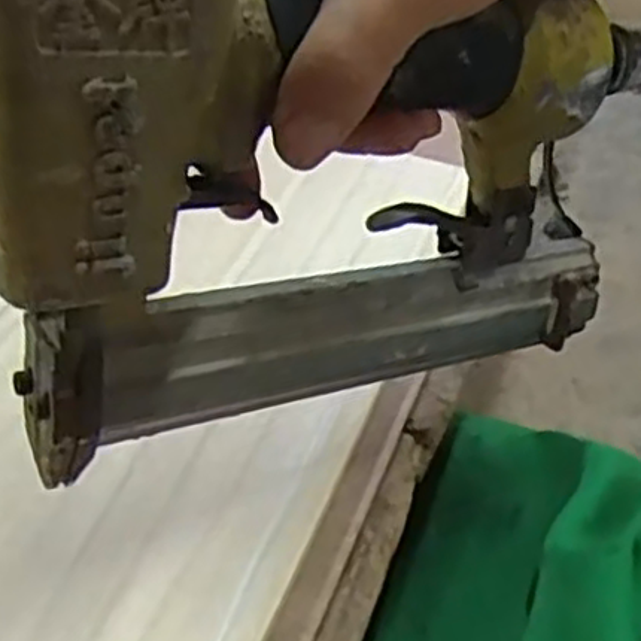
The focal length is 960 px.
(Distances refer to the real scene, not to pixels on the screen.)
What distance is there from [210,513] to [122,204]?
14.4 cm

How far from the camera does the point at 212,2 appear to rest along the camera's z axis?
8.09 inches

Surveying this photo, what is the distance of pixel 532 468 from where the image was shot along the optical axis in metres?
0.46

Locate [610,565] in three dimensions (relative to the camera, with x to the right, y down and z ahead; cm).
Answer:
(10.5, 8.9, 34.7)

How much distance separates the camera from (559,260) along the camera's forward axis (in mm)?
354

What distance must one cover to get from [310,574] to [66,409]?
108mm

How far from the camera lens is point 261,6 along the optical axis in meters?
0.23

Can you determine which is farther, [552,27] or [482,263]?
[482,263]

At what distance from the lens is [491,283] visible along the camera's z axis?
33.6cm

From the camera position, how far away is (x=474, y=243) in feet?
1.06

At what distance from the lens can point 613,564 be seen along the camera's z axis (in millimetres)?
348

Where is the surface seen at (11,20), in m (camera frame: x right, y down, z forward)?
(-0.060, -0.058, 0.188)

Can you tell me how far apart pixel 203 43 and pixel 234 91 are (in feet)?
0.09

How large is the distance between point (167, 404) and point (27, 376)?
0.04 m

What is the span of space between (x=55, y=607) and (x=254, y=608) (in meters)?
0.06

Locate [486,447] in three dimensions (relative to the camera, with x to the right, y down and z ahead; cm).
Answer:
(8.5, 6.5, 48.7)

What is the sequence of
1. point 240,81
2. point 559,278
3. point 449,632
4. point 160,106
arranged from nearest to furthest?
point 160,106
point 240,81
point 559,278
point 449,632

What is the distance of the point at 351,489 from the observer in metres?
0.35

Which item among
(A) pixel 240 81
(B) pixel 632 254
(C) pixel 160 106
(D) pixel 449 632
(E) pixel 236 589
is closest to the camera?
(C) pixel 160 106

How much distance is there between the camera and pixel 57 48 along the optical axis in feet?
0.64

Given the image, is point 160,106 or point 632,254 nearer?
point 160,106

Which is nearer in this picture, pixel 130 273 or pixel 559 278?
pixel 130 273

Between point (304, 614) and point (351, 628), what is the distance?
22mm
